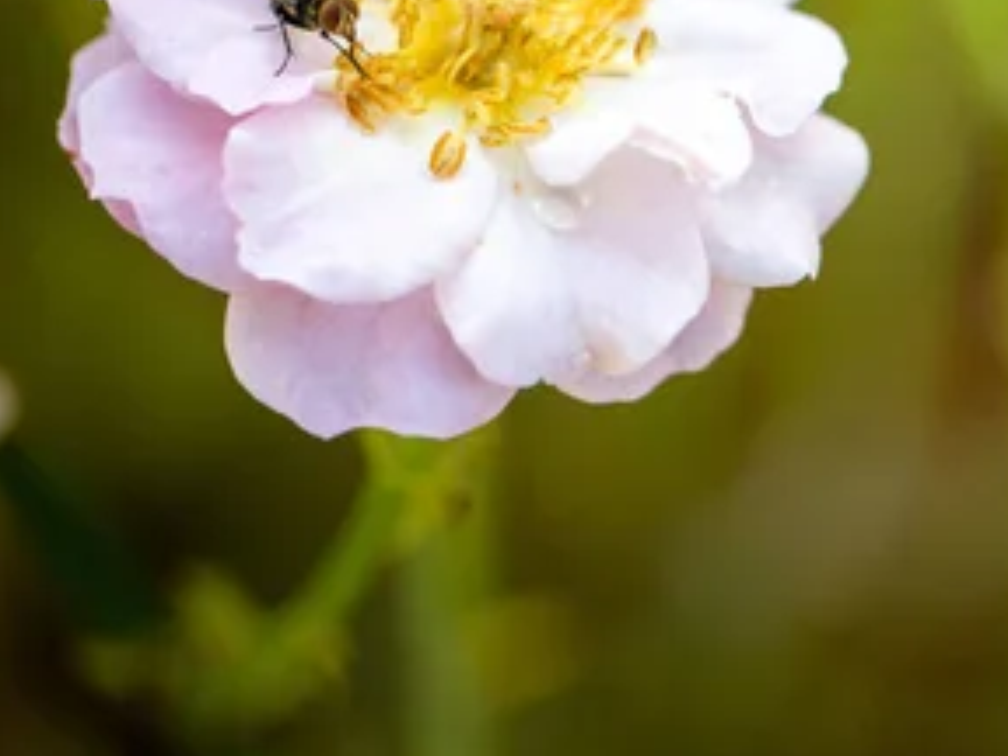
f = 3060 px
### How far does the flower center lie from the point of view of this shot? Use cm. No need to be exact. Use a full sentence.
The distance between the lens and the flower center is 18cm.

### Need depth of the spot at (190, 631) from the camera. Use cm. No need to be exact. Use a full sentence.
The spot at (190, 631) has a depth from the camera of 21cm.

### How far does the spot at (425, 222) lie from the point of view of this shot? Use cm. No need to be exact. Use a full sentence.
The spot at (425, 222) has a depth from the camera of 17cm.

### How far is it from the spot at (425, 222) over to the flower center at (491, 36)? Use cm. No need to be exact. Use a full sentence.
From the spot at (425, 222) to the flower center at (491, 36) it is 2cm.

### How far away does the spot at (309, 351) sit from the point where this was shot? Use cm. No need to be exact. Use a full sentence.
From where the picture was taken, the spot at (309, 351) is about 17cm away.

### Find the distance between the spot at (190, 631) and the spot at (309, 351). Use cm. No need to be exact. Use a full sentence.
distance from the spot at (190, 631) to the spot at (309, 351) is roughly 5cm

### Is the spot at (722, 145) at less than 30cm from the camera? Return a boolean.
true

